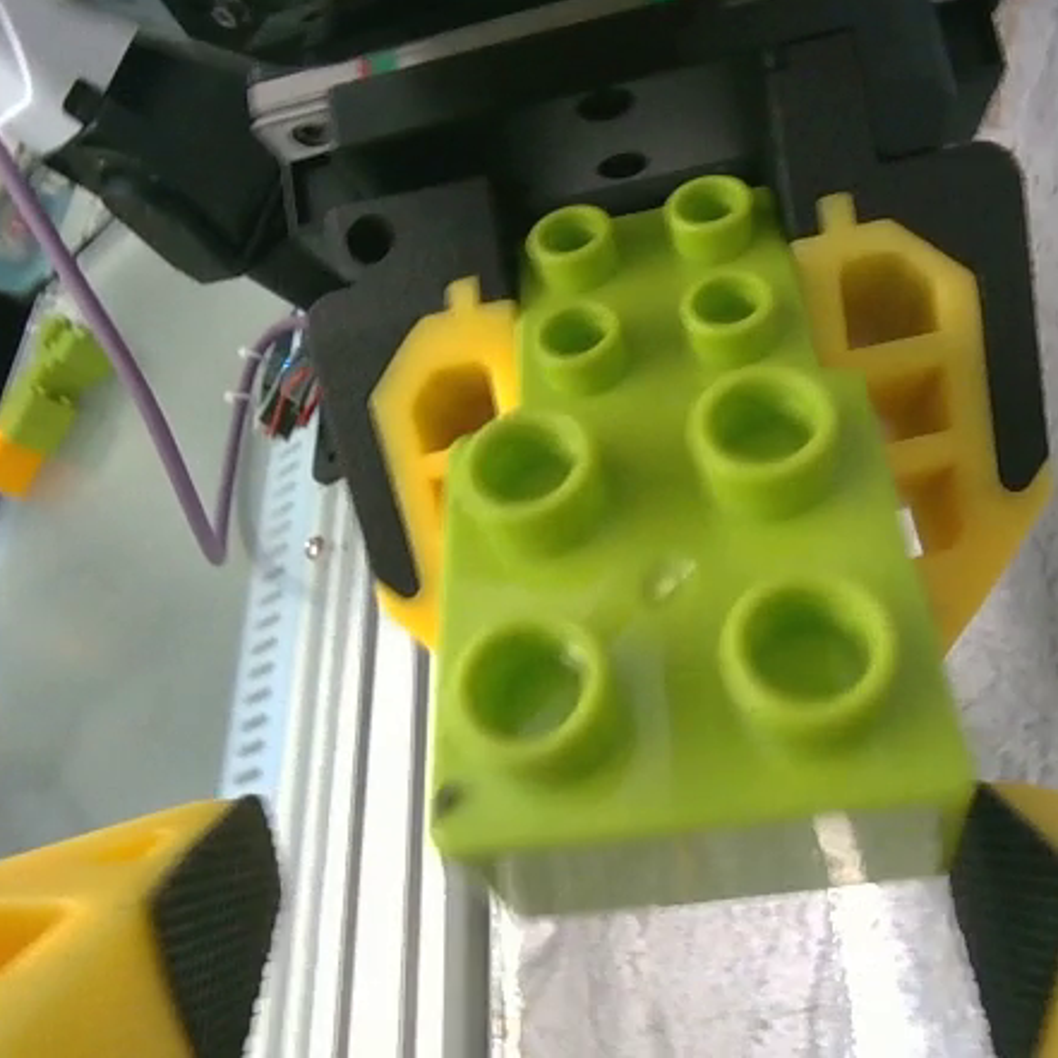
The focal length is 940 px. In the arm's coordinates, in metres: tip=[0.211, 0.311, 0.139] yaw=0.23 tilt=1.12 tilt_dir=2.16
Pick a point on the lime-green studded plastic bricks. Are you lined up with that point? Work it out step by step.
Lime-green studded plastic bricks: at (694, 603)
Where the gripper would land if lowered vertically: (1000, 940)
Offset right in the picture ≈ 0.022 m (measured parallel to the ground, though from here the point appears left of the landing spot)
Offset up in the picture ≈ 0.013 m
Picture right, in the arm's axes = (cos(yaw), sin(yaw)) = (cos(0.23), sin(0.23)) = (0.974, 0.228)
Picture up, in the arm's axes = (-sin(yaw), cos(yaw)) = (-0.228, 0.974)
Move = offset right · picture right + offset up · picture up = 0.022 · (0.974, 0.228) + 0.013 · (-0.228, 0.974) = (0.018, 0.018) m
New position = tip + move = (0.211, 0.311) + (0.018, 0.018) = (0.229, 0.329) m
Length of the move = √(0.018² + 0.018²) = 0.025 m
Lined up (within 0.02 m)? 0.025 ≥ 0.02, so no
